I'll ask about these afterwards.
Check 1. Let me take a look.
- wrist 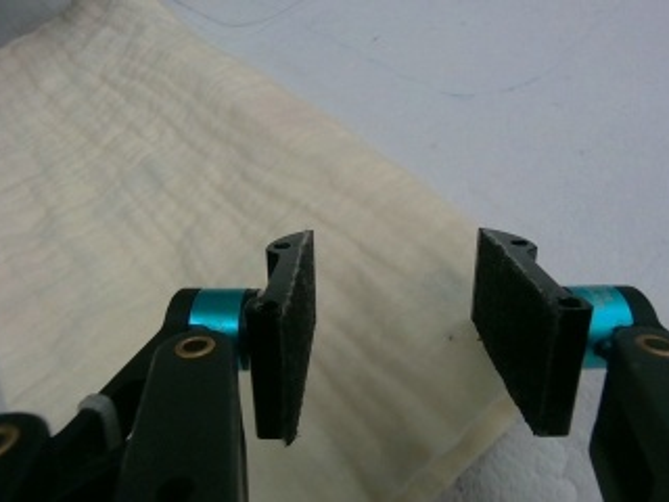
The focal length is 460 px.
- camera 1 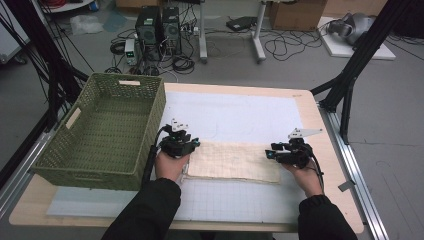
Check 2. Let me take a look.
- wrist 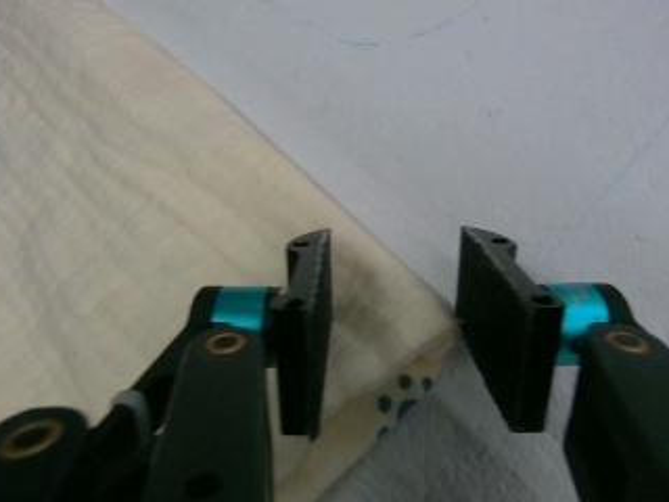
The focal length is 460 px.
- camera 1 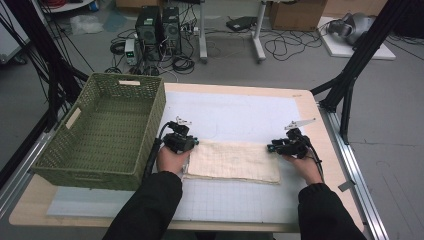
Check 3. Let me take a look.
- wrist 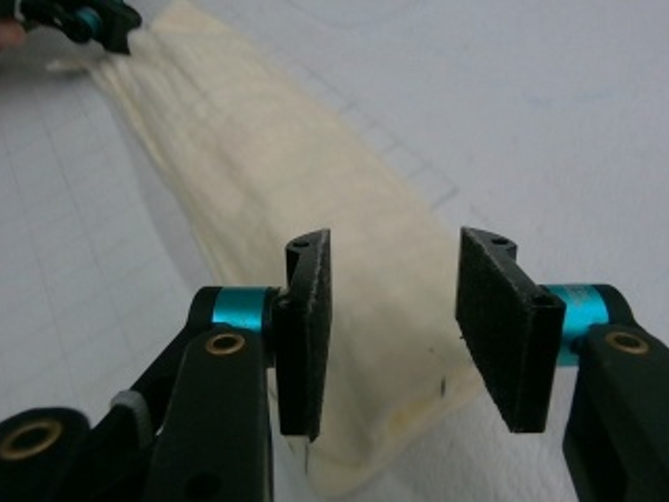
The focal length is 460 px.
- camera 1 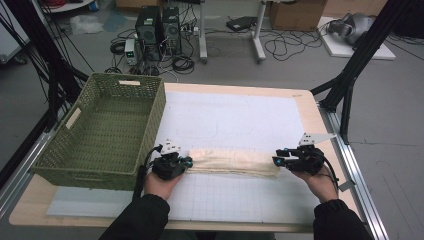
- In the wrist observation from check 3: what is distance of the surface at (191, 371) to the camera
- 6.3 centimeters
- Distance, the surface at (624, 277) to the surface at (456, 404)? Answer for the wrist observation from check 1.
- 6.0 centimeters
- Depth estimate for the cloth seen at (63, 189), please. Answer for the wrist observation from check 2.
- 15.0 centimeters
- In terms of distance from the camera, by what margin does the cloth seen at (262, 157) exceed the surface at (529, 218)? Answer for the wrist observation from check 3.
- 3.9 centimeters
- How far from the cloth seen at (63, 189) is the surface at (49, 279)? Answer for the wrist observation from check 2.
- 3.2 centimeters
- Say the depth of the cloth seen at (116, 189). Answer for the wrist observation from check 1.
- 18.6 centimeters
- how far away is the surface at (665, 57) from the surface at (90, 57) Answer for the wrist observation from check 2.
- 19.6 centimeters
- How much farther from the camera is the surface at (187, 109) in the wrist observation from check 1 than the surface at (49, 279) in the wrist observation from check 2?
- 7.1 centimeters
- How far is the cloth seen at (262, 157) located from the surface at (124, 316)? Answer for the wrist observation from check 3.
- 9.0 centimeters
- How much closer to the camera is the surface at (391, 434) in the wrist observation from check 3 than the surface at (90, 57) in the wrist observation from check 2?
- 3.9 centimeters
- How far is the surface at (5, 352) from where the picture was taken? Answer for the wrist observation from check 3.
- 18.7 centimeters
